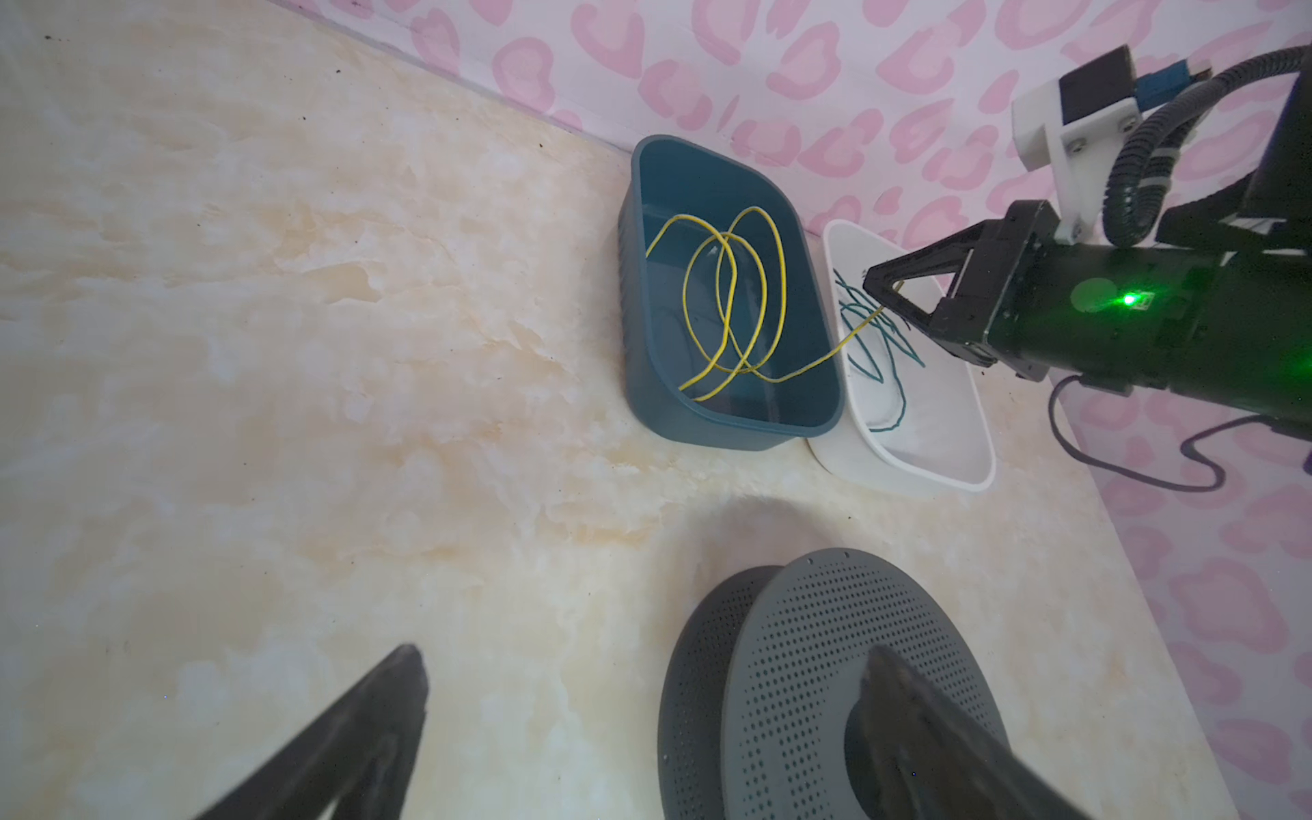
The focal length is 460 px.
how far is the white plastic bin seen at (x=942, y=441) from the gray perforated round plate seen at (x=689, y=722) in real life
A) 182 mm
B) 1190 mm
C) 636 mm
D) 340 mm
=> D) 340 mm
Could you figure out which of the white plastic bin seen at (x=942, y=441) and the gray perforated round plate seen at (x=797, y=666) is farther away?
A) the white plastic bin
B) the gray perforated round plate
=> A) the white plastic bin
